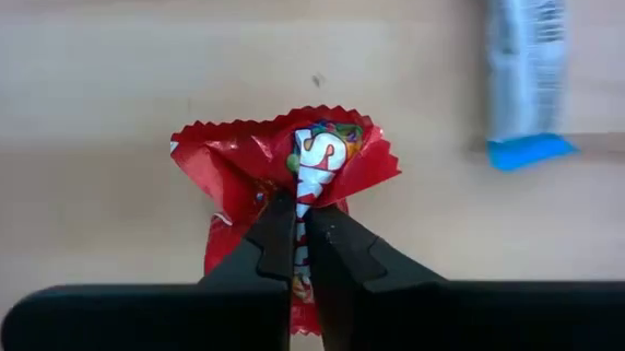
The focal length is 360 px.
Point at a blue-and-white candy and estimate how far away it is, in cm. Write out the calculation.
Location: (521, 57)
Edge pixels: (488, 64), (564, 59)
Span in the image = sqrt((564 - 488)^2 + (64 - 59)^2) = 76 px
Real span: about 2.9 cm
Distance from the camera = focal length * real span / span in the image = 360 * 2.9 / 76 = 13.7 cm
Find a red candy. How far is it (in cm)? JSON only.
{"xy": [303, 165], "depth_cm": 9.9}
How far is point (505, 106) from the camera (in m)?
0.13
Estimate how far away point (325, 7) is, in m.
0.13
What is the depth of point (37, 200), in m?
0.14
